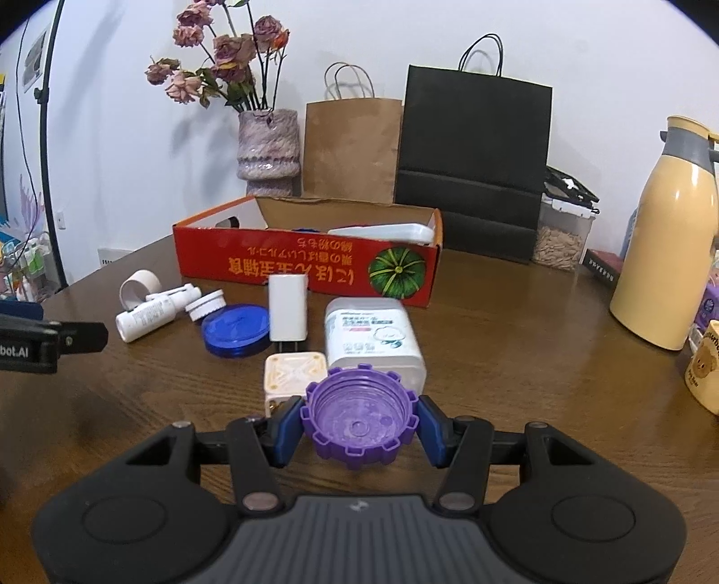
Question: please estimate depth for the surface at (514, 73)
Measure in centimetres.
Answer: About 46.4cm

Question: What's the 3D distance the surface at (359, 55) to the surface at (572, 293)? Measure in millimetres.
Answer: About 615mm

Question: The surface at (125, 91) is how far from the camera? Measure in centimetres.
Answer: About 67.9cm

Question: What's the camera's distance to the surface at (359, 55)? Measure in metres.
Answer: About 0.529m

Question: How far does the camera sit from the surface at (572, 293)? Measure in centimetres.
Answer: About 43.9cm

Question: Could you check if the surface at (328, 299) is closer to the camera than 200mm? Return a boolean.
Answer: False

